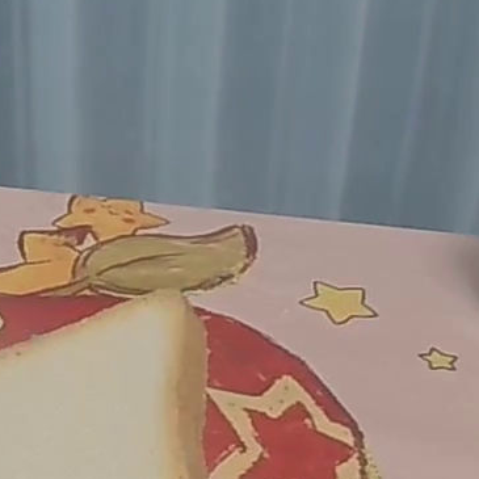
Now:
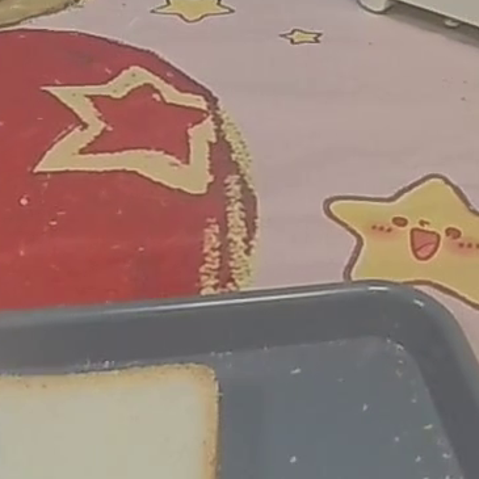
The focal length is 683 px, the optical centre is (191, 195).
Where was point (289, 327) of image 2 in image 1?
out of view
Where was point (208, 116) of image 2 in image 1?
[353, 453]
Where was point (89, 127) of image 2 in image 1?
[248, 450]
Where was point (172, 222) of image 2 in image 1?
out of view
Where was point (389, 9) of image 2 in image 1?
out of view
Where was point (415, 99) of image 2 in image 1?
out of view
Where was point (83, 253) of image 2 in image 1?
out of view
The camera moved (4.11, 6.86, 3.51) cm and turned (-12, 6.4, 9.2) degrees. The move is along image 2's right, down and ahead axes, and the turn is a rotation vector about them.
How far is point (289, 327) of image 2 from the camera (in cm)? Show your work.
Same point in image 1: out of view, so can't triangulate
Depth by eye ~ 15.9 cm
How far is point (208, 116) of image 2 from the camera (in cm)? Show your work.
Same point in image 1: (353, 453)
Lens distortion: too large to triangulate
Depth by eye ~ 25.5 cm
